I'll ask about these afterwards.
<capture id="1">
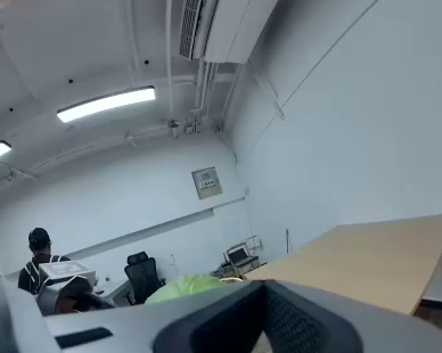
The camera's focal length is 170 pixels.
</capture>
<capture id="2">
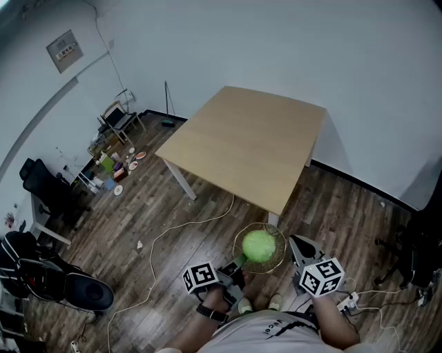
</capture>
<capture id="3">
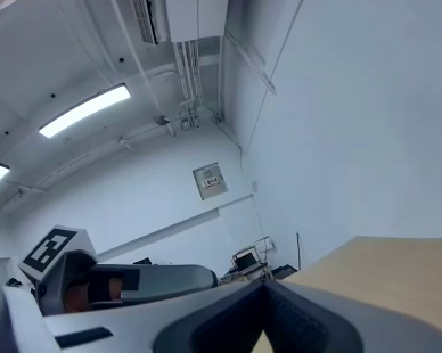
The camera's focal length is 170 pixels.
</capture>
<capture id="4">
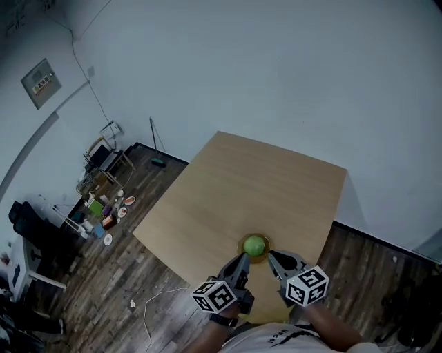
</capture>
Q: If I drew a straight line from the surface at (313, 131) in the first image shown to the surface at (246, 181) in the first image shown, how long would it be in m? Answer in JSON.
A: {"value_m": 1.85}
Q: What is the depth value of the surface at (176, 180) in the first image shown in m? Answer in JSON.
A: {"value_m": 3.17}
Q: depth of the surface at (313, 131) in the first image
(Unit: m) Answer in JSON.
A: {"value_m": 1.40}
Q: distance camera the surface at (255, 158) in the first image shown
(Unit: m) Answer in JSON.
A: {"value_m": 2.62}
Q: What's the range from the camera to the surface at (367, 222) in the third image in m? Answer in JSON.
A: {"value_m": 0.71}
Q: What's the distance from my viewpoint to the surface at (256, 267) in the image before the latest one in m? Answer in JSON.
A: {"value_m": 2.15}
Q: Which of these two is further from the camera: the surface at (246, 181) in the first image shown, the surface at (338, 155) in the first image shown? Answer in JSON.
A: {"value": "surface at (246, 181) in the first image shown"}
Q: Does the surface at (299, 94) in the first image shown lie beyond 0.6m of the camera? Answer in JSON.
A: {"value": true}
